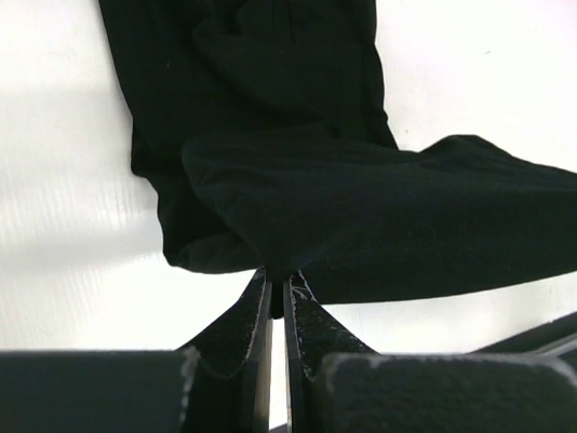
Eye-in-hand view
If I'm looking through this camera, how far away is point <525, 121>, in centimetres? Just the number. 52.6
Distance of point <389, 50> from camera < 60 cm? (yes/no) yes
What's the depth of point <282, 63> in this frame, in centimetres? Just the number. 37.7
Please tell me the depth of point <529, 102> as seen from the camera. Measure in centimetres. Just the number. 53.0
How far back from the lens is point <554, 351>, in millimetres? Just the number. 529
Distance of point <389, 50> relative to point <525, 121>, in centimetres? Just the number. 21.5
